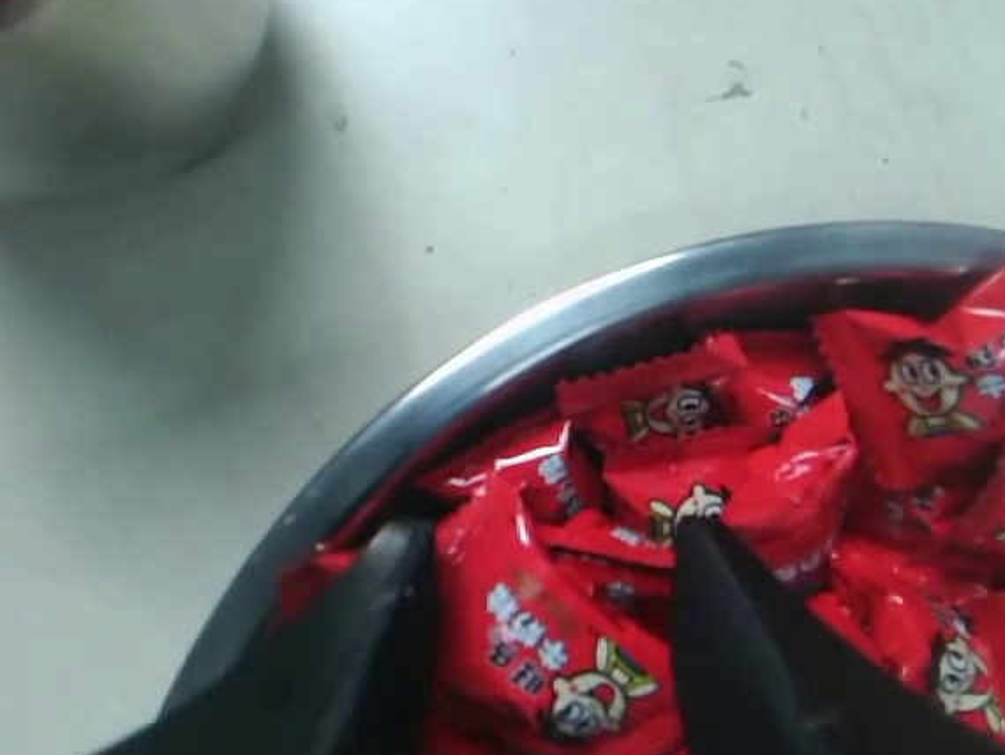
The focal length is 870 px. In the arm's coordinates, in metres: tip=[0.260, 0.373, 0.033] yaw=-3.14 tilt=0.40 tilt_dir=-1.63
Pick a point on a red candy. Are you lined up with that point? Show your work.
Red candy: at (570, 683)
Spot straight below the gripper: (557, 577)
Gap right in the image ≈ 0.002 m
Gap up in the image ≈ -0.013 m
Image right, in the arm's axes = (cos(yaw), sin(yaw)) = (cos(-3.14), sin(-3.14)) = (-1.000, -0.002)
Image up, in the arm's axes = (-sin(yaw), cos(yaw)) = (0.002, -1.000)
Move = gap right × image right + gap up × image up = 0.002 × (-1.000, -0.002) + (-0.013) × (0.002, -1.000) = (-0.002, 0.013) m
Target = tip + move = (0.260, 0.373) + (-0.002, 0.013) = (0.258, 0.386) m
Distance to move = √((-0.002)² + 0.013²) = 0.013 m
Lined up (within 0.02 m)? 0.013 < 0.02, so yes
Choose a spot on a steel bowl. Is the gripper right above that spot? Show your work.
Steel bowl: at (762, 279)
Spot straight below the gripper: (557, 577)
Gap right in the image ≈ 0.031 m
Gap up in the image ≈ 0.044 m
Image right, in the arm's axes = (cos(yaw), sin(yaw)) = (cos(-3.14), sin(-3.14)) = (-1.000, -0.002)
Image up, in the arm's axes = (-sin(yaw), cos(yaw)) = (0.002, -1.000)
Move = gap right × image right + gap up × image up = 0.031 × (-1.000, -0.002) + 0.044 × (0.002, -1.000) = (-0.031, -0.044) m
Target = tip + move = (0.260, 0.373) + (-0.031, -0.044) = (0.229, 0.329) m
Distance to move = √((-0.031)² + (-0.044)²) = 0.054 m
Lined up (within 0.02 m)? 0.054 ≥ 0.02, so no
